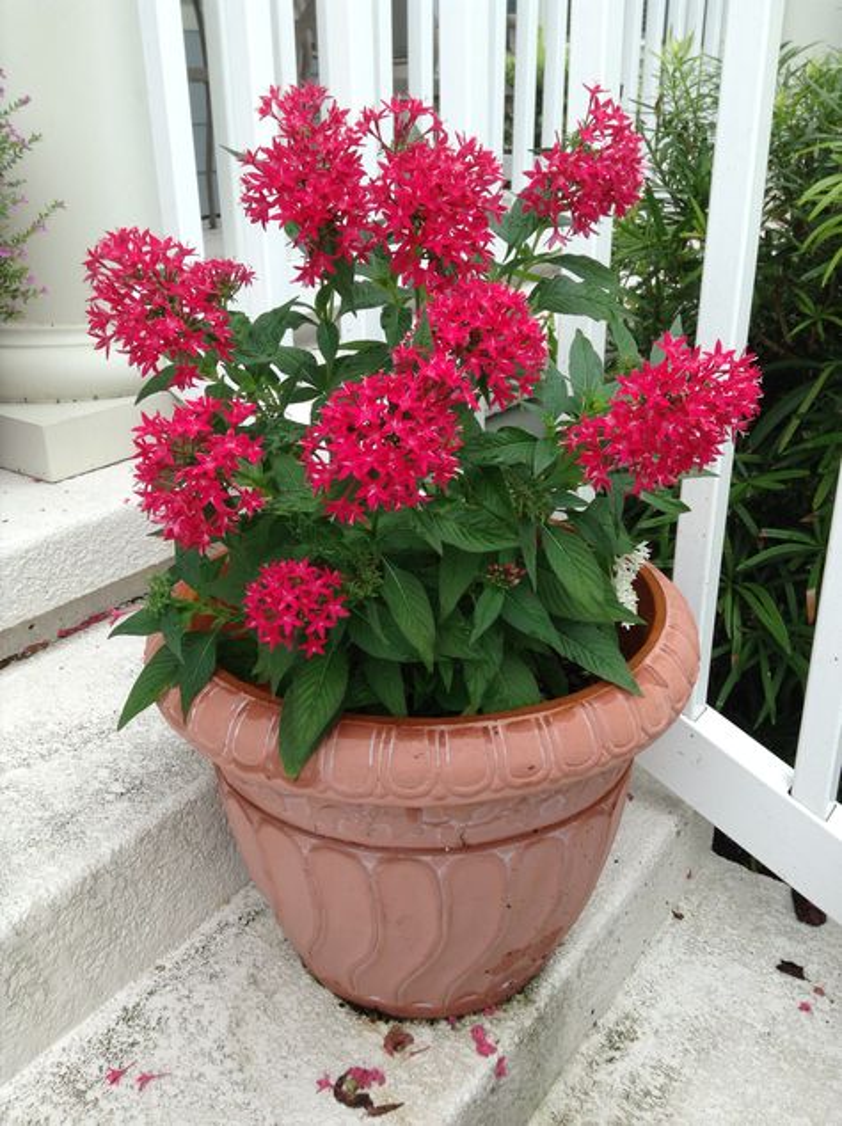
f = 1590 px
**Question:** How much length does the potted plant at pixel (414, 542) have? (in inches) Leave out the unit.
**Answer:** 24.4

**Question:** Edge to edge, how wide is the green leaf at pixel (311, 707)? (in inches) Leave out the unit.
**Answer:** 1.5

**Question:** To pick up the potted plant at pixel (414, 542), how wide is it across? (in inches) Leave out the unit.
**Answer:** 15.4

